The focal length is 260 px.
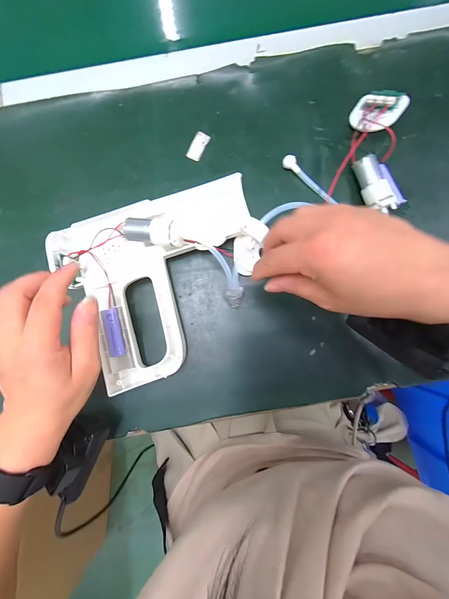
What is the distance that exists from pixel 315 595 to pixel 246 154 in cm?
37.5

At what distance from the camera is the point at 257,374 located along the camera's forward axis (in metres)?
0.293

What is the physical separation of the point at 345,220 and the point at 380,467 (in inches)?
7.59

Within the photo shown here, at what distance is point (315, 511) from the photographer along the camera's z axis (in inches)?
6.98

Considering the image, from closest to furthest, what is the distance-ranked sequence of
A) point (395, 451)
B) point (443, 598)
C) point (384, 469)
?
point (443, 598) < point (384, 469) < point (395, 451)

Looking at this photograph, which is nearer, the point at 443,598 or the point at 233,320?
the point at 443,598

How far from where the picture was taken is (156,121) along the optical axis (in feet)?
1.036

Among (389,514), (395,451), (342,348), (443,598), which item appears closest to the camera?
(443,598)

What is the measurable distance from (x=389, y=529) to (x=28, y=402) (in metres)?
0.243

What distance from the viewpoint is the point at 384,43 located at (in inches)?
12.24

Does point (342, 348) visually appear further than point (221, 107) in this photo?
No

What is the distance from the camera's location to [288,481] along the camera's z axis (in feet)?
0.692

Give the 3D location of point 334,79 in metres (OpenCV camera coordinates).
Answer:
(0.130, -0.259, 0.308)

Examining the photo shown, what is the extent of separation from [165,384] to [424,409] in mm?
473

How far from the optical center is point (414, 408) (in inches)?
19.61

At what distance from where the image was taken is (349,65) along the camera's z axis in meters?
0.312

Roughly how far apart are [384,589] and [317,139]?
1.255 ft

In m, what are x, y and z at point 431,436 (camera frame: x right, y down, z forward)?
(0.375, 0.248, 0.473)

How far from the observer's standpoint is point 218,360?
298 mm

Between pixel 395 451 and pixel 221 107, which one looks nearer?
pixel 221 107

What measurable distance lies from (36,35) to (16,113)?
16.78 inches

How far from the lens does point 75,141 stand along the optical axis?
0.312m

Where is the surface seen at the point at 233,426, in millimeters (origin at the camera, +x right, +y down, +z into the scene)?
(13, 184, 380)
